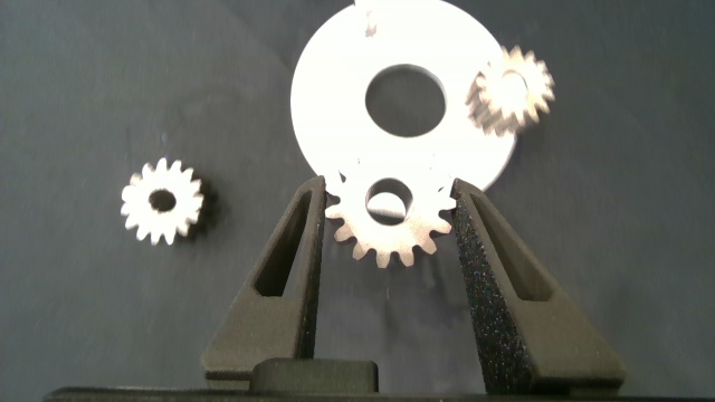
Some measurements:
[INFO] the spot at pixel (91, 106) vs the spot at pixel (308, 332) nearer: spot at pixel (308, 332)
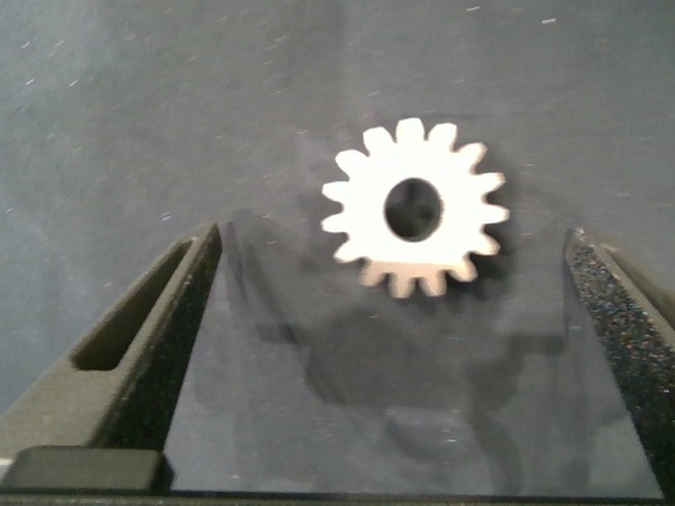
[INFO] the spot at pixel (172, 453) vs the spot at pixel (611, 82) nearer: spot at pixel (611, 82)
